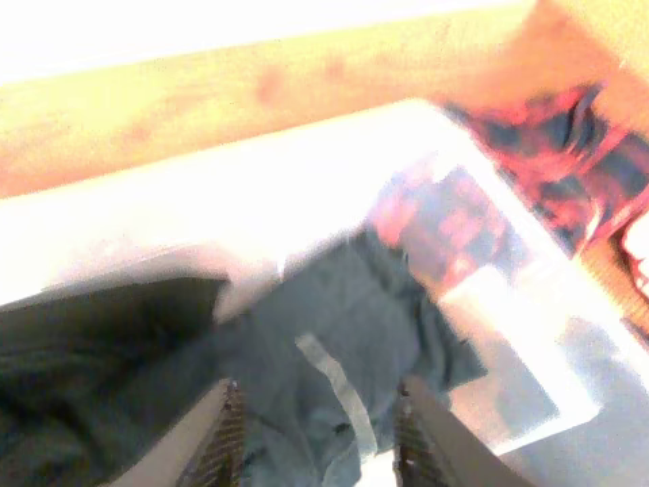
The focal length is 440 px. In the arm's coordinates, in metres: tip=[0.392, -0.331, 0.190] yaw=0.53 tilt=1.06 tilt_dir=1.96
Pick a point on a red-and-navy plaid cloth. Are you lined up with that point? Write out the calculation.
Red-and-navy plaid cloth: at (586, 173)
Going straight down, the gripper lands at: (242, 463)
Offset right in the image: about 0.306 m
Offset up in the image: about 0.263 m
Image right, in the arm's axes = (cos(yaw), sin(yaw)) = (cos(0.53), sin(0.53)) = (0.863, 0.506)
Image up, in the arm's axes = (-sin(yaw), cos(yaw)) = (-0.506, 0.863)
Move = offset right * image right + offset up * image up = 0.306 * (0.863, 0.506) + 0.263 * (-0.506, 0.863) = (0.131, 0.382) m
Target = tip + move = (0.392, -0.331) + (0.131, 0.382) = (0.523, 0.051) m
Distance to move = sqrt(0.131^2 + 0.382^2) = 0.404 m
Lined up (within 0.02 m)? 0.404 >= 0.02, so no
